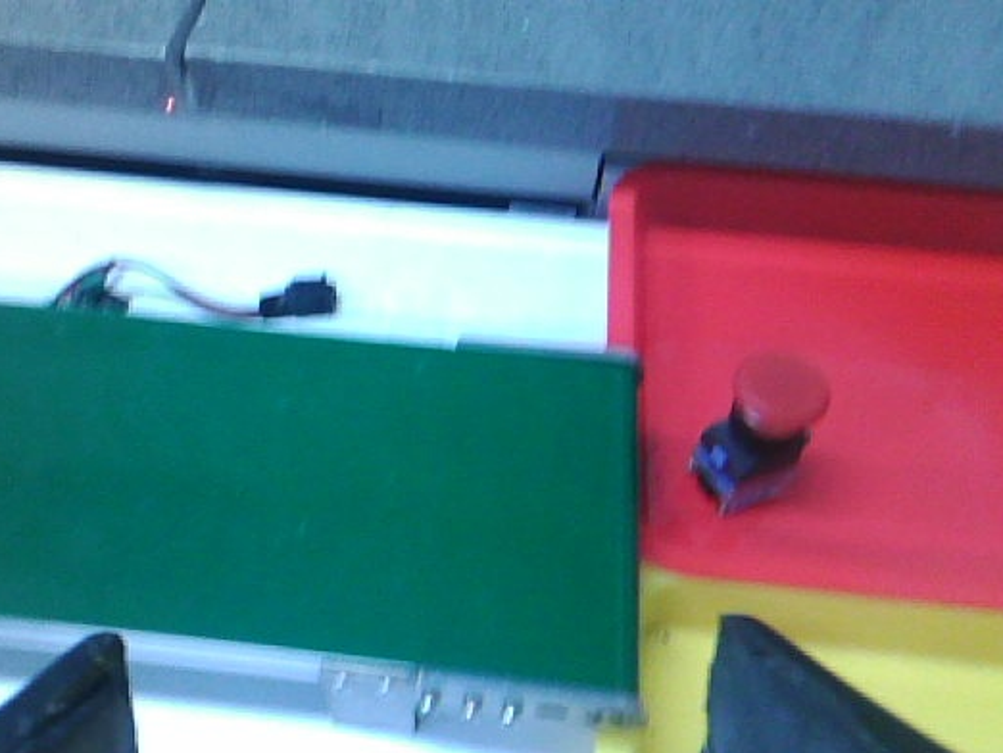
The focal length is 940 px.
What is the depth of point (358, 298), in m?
0.51
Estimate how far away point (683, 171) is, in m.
0.51
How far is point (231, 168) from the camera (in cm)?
55.8
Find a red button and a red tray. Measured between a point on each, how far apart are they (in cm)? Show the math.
Red button: at (781, 394), depth ≈ 38.1 cm
Red tray: at (902, 287), depth ≈ 51.2 cm
Difference in the image plane ≈ 13.1 cm
Depth difference = 51.2 − 38.1 = 13.1 cm
Total distance = √(difference in the image plane² + depth difference²) = √(13.1² + 13.1²) = 18.5 cm
